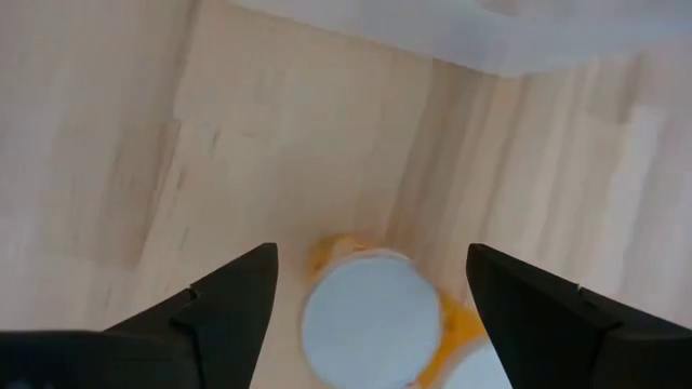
* **jaw alignment to the white cap seen at 371,314:** Left: 0.2 cm; down: 1.7 cm
